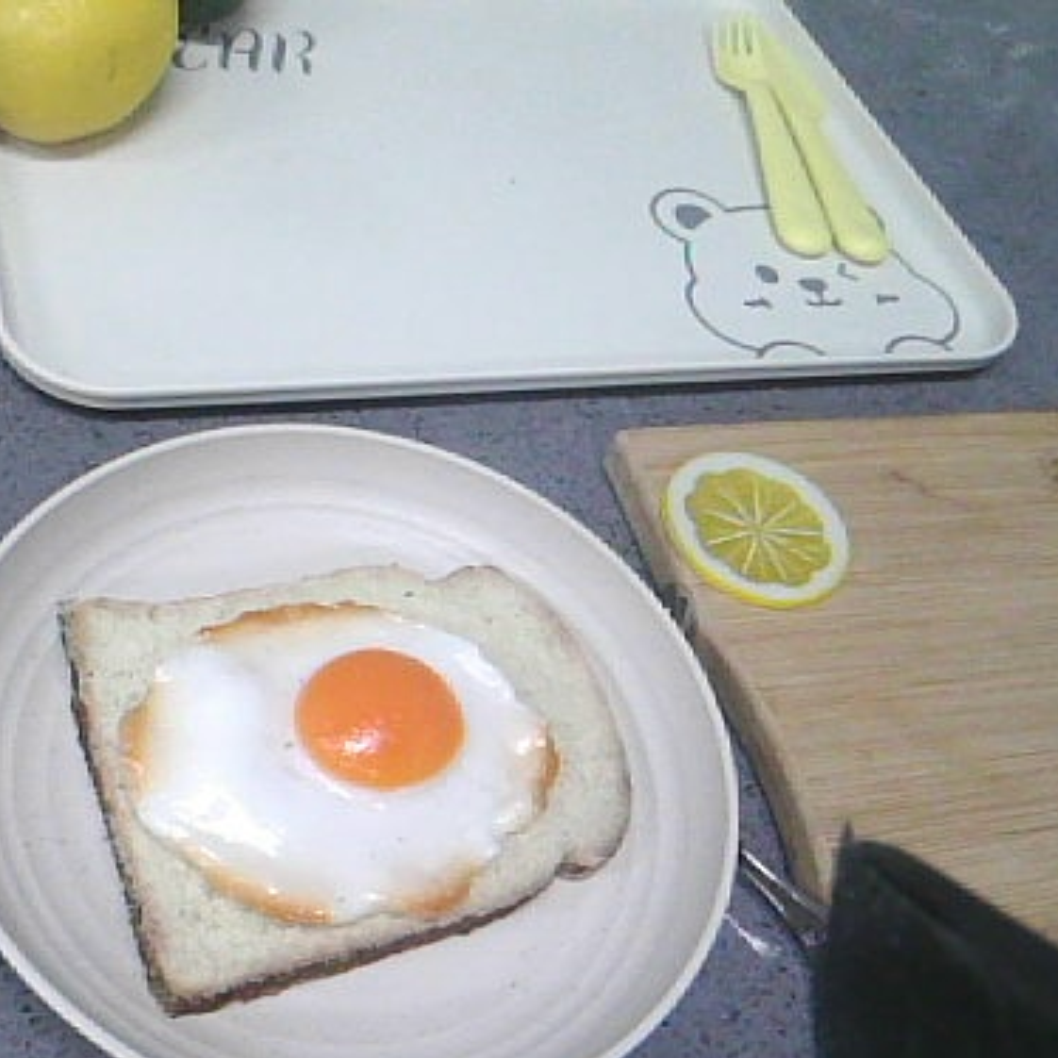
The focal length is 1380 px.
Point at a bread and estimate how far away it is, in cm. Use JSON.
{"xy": [213, 954], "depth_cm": 30.4}
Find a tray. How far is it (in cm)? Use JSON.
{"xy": [363, 196], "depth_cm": 50.7}
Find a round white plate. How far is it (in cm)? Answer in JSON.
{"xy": [471, 1031], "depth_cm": 32.2}
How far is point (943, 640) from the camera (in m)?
0.419
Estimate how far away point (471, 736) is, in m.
0.345
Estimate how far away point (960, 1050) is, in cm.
8.6
